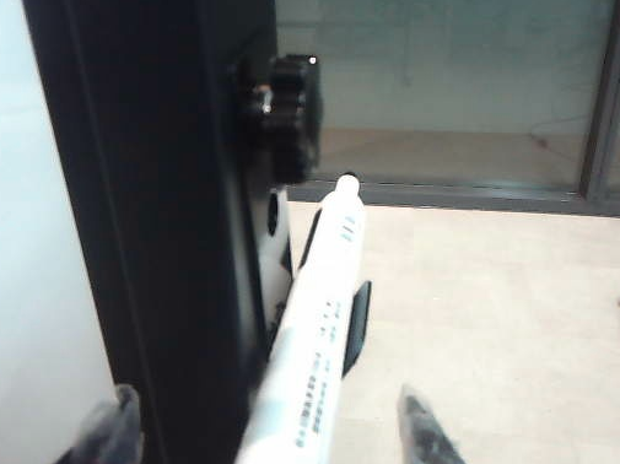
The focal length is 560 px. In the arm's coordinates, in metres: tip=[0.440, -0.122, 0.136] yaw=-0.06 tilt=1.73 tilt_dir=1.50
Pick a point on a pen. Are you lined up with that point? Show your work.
Pen: at (313, 352)
Where the gripper would land, going straight down: (270, 407)
Error right in the image ≈ 0.006 m
Error up in the image ≈ 0.012 m
Image right, in the arm's axes = (cos(yaw), sin(yaw)) = (cos(-0.06), sin(-0.06)) = (0.998, -0.060)
Image up, in the arm's axes = (-sin(yaw), cos(yaw)) = (0.060, 0.998)
Move = error right × image right + error up × image up = 0.006 × (0.998, -0.060) + 0.012 × (0.060, 0.998) = (0.007, 0.012) m
Target = tip + move = (0.440, -0.122) + (0.007, 0.012) = (0.447, -0.110) m
Distance to move = √(0.007² + 0.012²) = 0.014 m
Lined up (within 0.02 m)? 0.014 < 0.02, so yes
